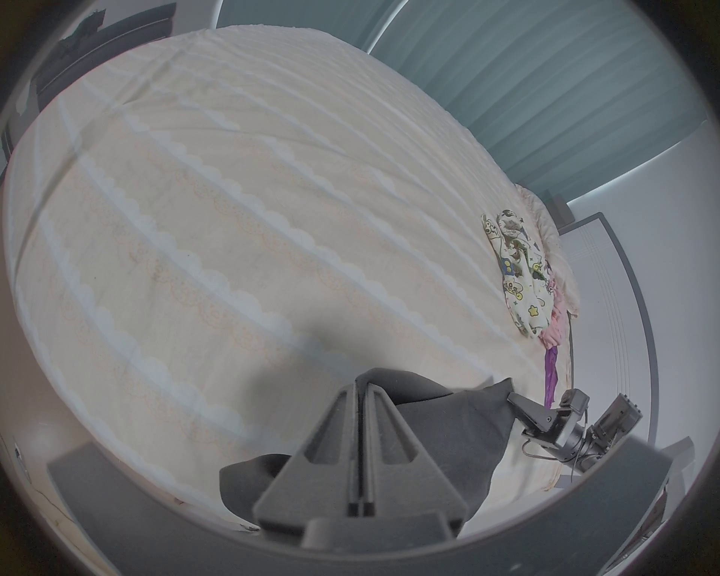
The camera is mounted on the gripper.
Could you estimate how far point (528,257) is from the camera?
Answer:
Roughly 14.2 in.
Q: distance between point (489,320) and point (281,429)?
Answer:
Roughly 12.8 in.
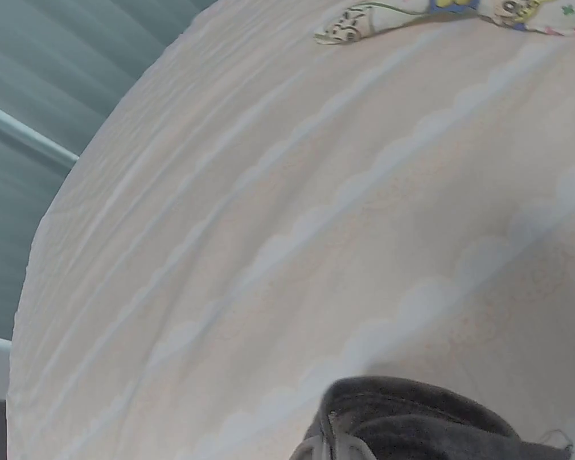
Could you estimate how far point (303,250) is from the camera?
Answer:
Roughly 6.4 in.
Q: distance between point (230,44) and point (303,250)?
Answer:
Roughly 16.9 in.
